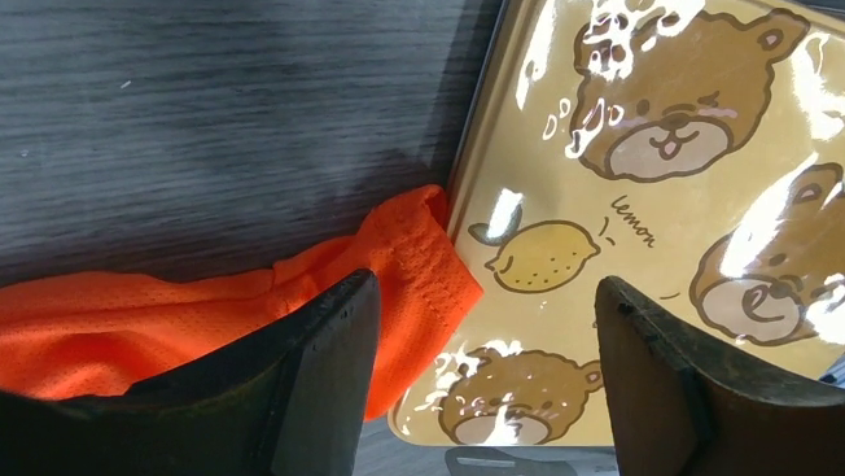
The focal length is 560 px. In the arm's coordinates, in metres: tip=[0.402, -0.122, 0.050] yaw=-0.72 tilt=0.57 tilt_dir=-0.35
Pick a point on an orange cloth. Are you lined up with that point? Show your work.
Orange cloth: pixel (65, 336)
Going straight down, the gripper lands at: (471, 263)
Offset right in the image ~ -0.091 m
Offset up in the image ~ 0.014 m (measured parallel to the ground, though from here the point appears below the landing spot)
Image right, in the arm's axes = (cos(yaw), sin(yaw)) = (cos(-0.72), sin(-0.72)) = (0.752, -0.659)
Image up, in the arm's axes = (-sin(yaw), cos(yaw)) = (0.659, 0.752)
Move = offset right * image right + offset up * image up = -0.091 * (0.752, -0.659) + 0.014 * (0.659, 0.752) = (-0.059, 0.070) m
Goal = tip + move = (0.402, -0.122) + (-0.059, 0.070) = (0.343, -0.052) m
Length of the move = sqrt((-0.059)**2 + 0.070**2) = 0.092 m
Lined up (within 0.02 m)? 0.092 >= 0.02, so no
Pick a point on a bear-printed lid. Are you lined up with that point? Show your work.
Bear-printed lid: pixel (730, 152)
Going straight down, the gripper lands at: (471, 263)
Offset right in the image ~ 0.074 m
Offset up in the image ~ 0.023 m
Image right, in the arm's axes = (cos(yaw), sin(yaw)) = (cos(-0.72), sin(-0.72)) = (0.752, -0.659)
Image up, in the arm's axes = (-sin(yaw), cos(yaw)) = (0.659, 0.752)
Move = offset right * image right + offset up * image up = 0.074 * (0.752, -0.659) + 0.023 * (0.659, 0.752) = (0.071, -0.031) m
Goal = tip + move = (0.402, -0.122) + (0.071, -0.031) = (0.473, -0.153) m
Length of the move = sqrt(0.071**2 + (-0.031)**2) = 0.077 m
Lined up (within 0.02 m)? 0.077 >= 0.02, so no
